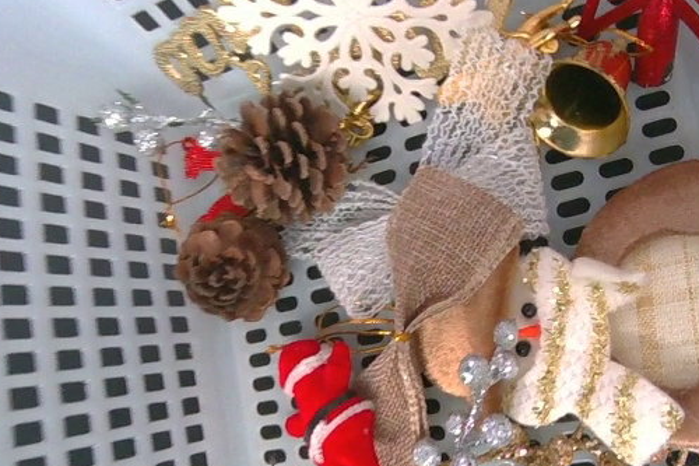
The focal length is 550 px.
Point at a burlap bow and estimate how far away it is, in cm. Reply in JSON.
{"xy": [452, 231], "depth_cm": 16.8}
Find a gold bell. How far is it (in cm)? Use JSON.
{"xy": [582, 112], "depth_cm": 17.1}
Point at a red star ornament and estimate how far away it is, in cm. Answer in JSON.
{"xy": [660, 3], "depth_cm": 15.4}
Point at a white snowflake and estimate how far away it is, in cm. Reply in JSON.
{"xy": [350, 28], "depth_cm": 17.8}
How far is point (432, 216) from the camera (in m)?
0.169
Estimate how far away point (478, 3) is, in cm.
17.1
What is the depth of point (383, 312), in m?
0.194
